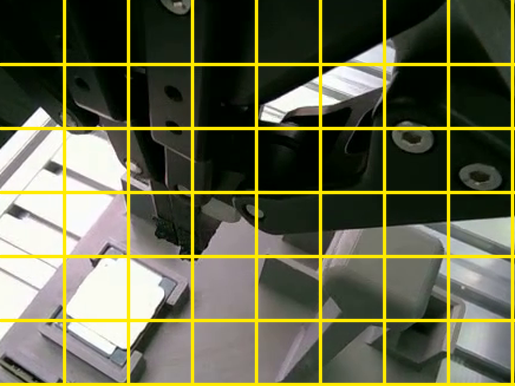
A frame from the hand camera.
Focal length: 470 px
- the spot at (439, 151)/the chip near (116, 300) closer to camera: The spot at (439, 151).
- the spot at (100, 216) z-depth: 293 millimeters.
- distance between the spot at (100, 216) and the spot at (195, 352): 105 millimeters.
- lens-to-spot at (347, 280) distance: 138 millimeters.
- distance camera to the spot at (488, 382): 270 millimeters.
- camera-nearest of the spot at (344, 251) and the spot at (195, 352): The spot at (344, 251).
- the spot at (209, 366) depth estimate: 252 millimeters.
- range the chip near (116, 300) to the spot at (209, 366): 62 millimeters.
